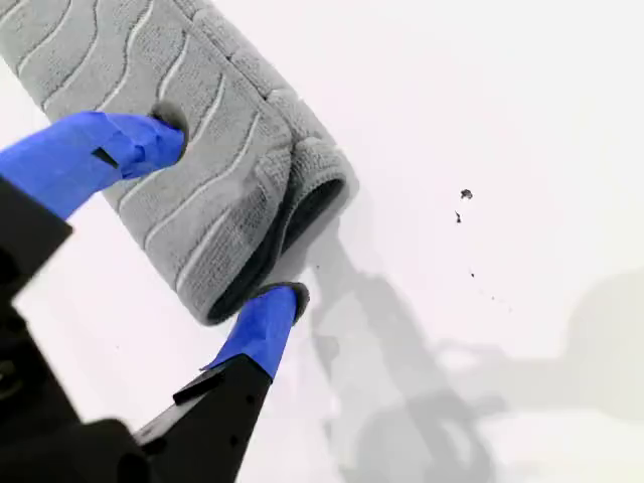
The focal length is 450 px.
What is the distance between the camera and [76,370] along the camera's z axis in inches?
11.56

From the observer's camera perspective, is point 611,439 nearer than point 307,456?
Yes

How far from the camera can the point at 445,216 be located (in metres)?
0.160

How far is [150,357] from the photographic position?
0.836ft

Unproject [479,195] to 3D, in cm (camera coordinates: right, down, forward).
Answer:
(5.2, -1.5, 15.3)

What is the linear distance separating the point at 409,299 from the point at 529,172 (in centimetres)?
6.1

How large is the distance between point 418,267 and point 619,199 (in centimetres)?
6.6

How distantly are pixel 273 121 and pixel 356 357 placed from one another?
100 mm

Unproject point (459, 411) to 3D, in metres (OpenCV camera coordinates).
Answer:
(0.049, 0.063, 0.168)

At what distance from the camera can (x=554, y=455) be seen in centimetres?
15.3

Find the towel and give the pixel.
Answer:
(213, 166)

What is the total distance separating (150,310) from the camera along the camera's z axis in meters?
0.251

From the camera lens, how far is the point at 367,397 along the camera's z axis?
0.188 meters

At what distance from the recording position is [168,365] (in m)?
0.249

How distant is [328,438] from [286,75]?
0.156 meters

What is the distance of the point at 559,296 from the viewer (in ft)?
0.477

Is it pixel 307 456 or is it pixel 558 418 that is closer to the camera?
pixel 558 418
